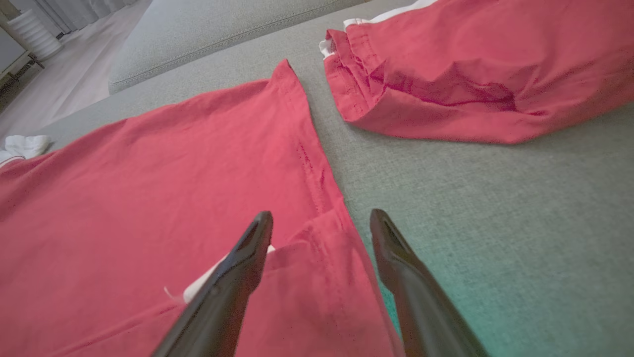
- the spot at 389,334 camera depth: 0.103 metres.
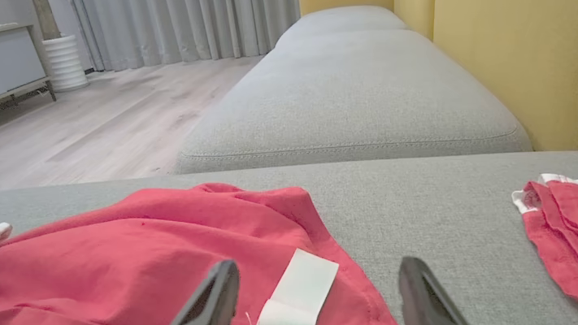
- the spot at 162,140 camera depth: 1.827 metres.
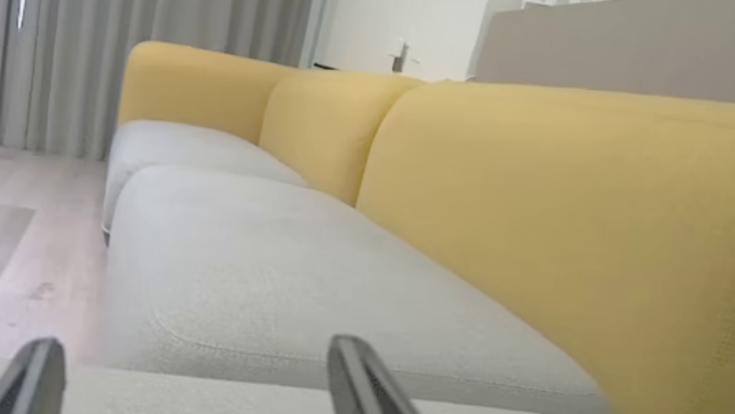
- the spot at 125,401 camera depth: 0.387 metres.
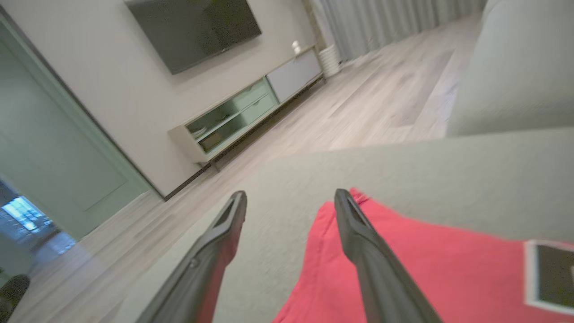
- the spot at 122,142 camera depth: 1.773 metres.
